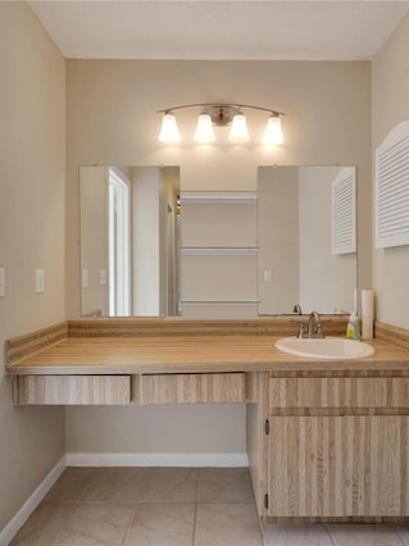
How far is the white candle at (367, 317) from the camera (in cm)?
213.7
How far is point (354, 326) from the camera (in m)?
2.11
